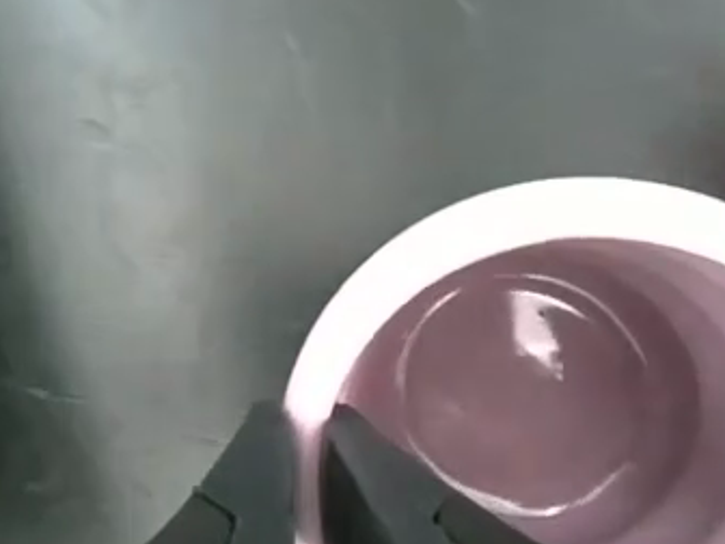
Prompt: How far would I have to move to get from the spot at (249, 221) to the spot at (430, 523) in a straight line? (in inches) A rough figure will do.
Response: The vector from the spot at (249, 221) to the spot at (430, 523) has a length of 6 inches.

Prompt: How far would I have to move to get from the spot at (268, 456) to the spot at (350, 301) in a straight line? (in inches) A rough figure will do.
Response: The vector from the spot at (268, 456) to the spot at (350, 301) has a length of 1 inch.

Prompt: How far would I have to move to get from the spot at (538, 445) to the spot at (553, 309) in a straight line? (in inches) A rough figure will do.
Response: The vector from the spot at (538, 445) to the spot at (553, 309) has a length of 1 inch.

